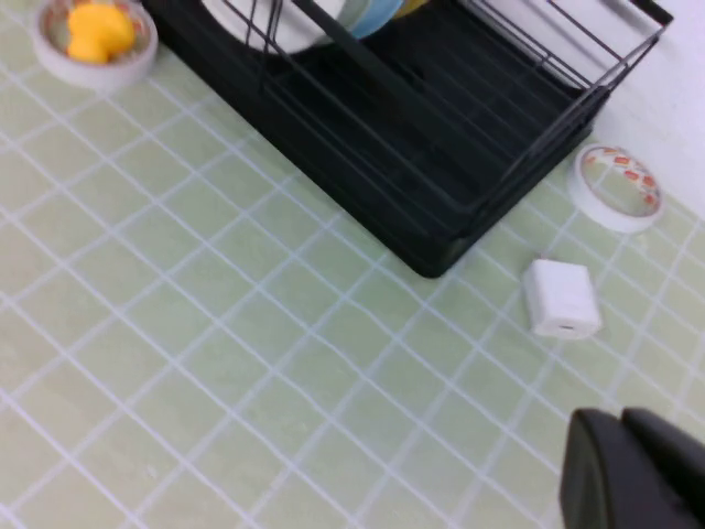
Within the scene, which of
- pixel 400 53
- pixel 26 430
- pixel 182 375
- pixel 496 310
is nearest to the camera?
pixel 26 430

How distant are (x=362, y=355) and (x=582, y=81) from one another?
0.41 metres

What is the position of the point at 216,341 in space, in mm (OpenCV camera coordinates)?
(-86, 40, 430)

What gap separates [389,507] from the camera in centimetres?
40.2

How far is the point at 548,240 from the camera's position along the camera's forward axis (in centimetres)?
56.8

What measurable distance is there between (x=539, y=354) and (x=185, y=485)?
0.27m

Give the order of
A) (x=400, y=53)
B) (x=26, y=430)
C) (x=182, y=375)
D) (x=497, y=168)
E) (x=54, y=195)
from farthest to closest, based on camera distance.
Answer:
(x=400, y=53) → (x=497, y=168) → (x=54, y=195) → (x=182, y=375) → (x=26, y=430)

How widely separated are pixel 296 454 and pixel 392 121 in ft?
0.93

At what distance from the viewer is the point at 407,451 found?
42.6 centimetres

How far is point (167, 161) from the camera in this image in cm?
49.4

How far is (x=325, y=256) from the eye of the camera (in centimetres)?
49.2

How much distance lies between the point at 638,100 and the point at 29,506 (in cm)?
62.1

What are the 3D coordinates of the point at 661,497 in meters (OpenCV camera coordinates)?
(0.039, 0.028, 0.085)

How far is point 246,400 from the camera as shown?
0.41 meters

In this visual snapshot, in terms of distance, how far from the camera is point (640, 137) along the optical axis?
0.68m

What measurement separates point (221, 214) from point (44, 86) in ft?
0.53

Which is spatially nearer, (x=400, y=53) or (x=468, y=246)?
(x=468, y=246)

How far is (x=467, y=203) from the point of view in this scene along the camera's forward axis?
20.65 inches

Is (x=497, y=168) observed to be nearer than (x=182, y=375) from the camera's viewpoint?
No

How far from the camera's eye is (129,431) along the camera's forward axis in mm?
384

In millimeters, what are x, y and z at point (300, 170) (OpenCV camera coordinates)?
(-39, -86, 528)

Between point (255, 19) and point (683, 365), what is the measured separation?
0.43m

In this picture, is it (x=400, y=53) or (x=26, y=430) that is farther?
(x=400, y=53)
